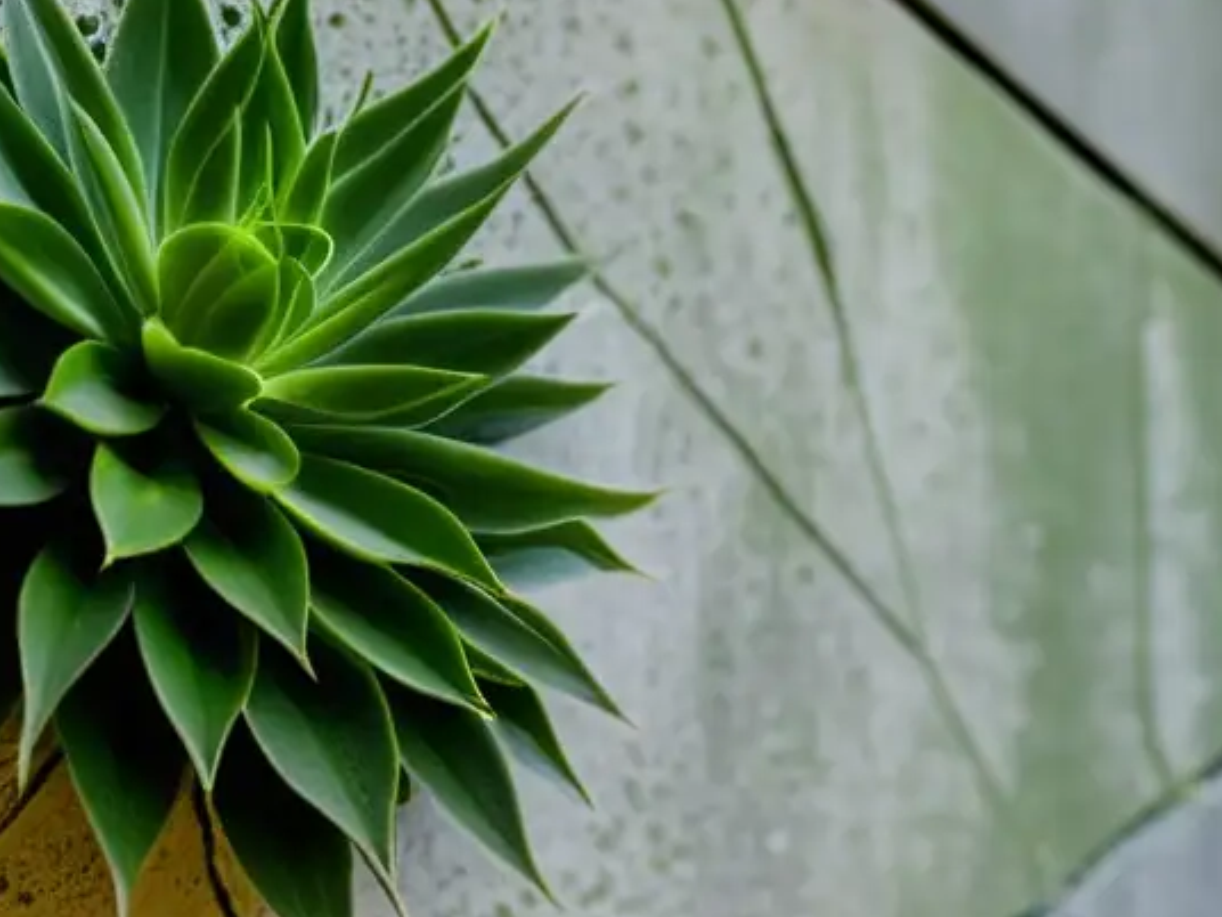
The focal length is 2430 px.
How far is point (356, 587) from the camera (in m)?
0.407
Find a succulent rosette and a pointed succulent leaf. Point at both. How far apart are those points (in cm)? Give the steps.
Succulent rosette: pixel (181, 441), depth ≈ 39.4 cm
Pointed succulent leaf: pixel (479, 480), depth ≈ 42.4 cm
Gap across the image ≈ 4.7 cm
Depth gap = 42.4 - 39.4 = 3.0 cm
Distance = √(gap across the image² + depth gap²) = √(4.7² + 3.0²) = 5.6 cm
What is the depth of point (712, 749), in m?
0.517
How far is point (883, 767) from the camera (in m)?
0.555
